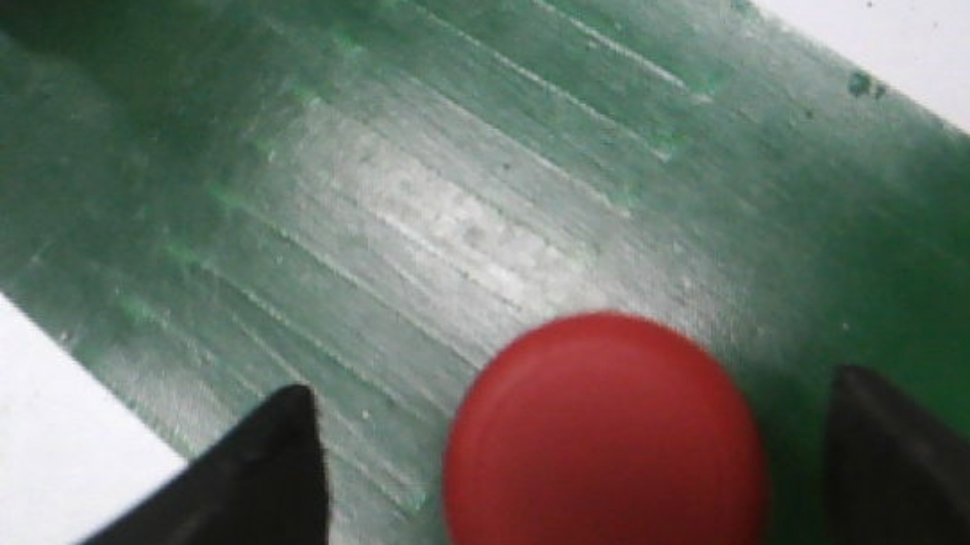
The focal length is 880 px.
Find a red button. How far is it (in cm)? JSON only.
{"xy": [610, 486], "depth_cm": 10.7}
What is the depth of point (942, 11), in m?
0.260
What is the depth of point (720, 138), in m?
0.184
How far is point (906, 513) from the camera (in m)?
0.098
